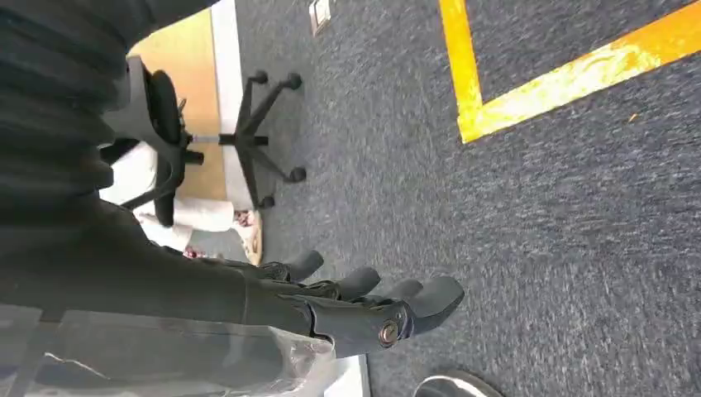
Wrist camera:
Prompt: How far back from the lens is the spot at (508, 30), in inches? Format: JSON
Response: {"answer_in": 25.5}

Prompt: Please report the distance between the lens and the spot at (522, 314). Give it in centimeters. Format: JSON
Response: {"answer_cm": 65.6}

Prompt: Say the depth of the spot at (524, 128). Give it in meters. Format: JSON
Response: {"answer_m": 0.635}

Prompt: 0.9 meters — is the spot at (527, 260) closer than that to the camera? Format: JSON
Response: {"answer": true}

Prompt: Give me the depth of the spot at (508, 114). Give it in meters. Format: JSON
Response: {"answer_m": 0.659}

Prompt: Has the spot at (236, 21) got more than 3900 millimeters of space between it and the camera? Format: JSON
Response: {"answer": false}

